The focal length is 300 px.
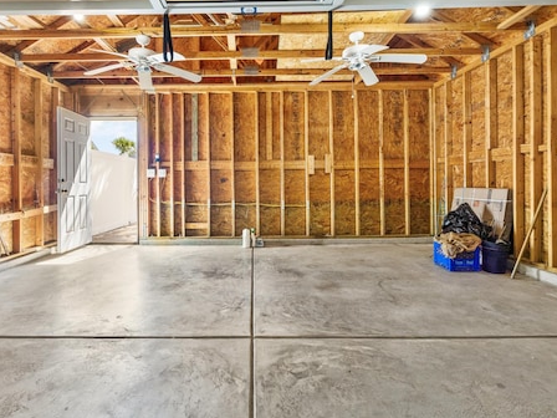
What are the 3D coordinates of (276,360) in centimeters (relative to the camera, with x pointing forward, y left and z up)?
(214, 3, -102)

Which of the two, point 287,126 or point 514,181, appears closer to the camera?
point 514,181

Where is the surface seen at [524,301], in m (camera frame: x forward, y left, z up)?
(3.37, -2.45, -0.91)

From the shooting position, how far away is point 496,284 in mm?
3922

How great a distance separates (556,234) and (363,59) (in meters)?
3.20

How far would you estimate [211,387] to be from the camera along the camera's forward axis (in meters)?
1.84

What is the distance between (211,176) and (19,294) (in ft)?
12.2

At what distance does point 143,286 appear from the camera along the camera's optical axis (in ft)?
11.6

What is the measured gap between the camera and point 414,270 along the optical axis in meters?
4.42

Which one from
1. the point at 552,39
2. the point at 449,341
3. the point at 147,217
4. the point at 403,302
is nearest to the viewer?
the point at 449,341

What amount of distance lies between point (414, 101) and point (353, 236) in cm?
302

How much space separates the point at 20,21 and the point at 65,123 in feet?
6.45

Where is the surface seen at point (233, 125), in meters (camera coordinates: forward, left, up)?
(6.04, 0.97, 1.74)

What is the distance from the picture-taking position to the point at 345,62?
4.01 meters

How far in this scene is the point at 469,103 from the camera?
541 centimetres

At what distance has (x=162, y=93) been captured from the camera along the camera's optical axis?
19.3 feet

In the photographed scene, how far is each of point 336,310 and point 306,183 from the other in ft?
11.7

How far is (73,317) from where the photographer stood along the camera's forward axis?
2.65 meters

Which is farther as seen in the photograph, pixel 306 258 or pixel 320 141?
pixel 320 141

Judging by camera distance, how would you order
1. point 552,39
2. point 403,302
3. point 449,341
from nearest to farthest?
point 449,341 → point 403,302 → point 552,39

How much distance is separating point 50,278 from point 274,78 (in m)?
5.06

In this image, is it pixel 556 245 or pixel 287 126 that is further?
pixel 287 126

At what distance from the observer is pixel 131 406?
65.6 inches
